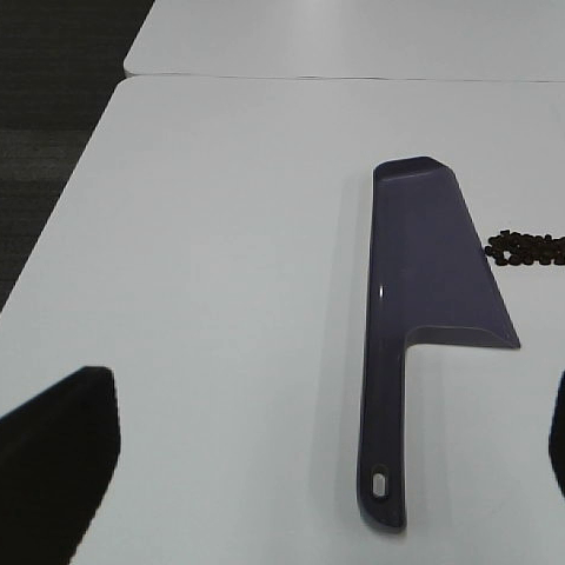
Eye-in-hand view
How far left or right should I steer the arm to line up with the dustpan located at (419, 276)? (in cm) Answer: right by 7.1 cm
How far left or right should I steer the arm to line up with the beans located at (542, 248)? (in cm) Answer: right by 18.1 cm
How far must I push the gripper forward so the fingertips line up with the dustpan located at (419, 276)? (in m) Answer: 0.335 m
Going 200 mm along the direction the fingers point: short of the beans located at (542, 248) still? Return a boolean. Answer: true
